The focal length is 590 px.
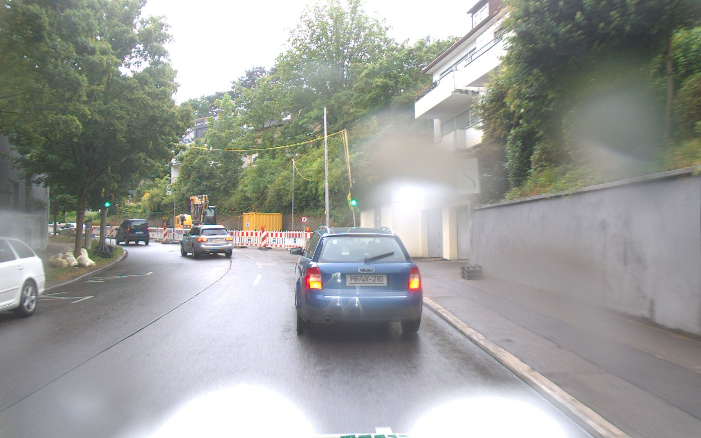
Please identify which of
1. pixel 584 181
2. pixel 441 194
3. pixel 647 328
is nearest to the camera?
pixel 647 328

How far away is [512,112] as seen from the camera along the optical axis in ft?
52.6

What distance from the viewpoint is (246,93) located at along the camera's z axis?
55315mm

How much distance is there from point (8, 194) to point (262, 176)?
1055 inches

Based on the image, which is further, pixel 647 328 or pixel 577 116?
pixel 577 116

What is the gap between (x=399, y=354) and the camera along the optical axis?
23.4ft

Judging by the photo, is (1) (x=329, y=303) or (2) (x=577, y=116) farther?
(2) (x=577, y=116)

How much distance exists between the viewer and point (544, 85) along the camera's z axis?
11.5m

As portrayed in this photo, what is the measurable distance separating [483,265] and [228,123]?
47213 mm

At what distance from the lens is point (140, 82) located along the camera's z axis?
21058 mm

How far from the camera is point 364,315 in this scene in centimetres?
701

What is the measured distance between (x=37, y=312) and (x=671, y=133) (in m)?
12.0

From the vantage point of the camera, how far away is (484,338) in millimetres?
7443

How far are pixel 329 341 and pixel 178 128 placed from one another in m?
17.5

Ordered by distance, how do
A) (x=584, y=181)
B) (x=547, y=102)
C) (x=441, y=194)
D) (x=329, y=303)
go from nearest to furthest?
(x=329, y=303), (x=584, y=181), (x=547, y=102), (x=441, y=194)

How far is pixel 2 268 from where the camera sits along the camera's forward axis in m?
9.80

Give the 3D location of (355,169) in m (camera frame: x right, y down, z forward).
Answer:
(-0.06, -2.72, 36.75)

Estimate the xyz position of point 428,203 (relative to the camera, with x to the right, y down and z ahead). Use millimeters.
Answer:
(3134, -499, 25648)

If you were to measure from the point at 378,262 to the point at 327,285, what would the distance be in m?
0.68

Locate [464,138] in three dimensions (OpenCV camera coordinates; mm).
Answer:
(5263, -3562, 28512)

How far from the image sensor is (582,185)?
10342mm

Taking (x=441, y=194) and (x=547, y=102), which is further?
(x=441, y=194)

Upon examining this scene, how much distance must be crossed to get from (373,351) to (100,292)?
998cm
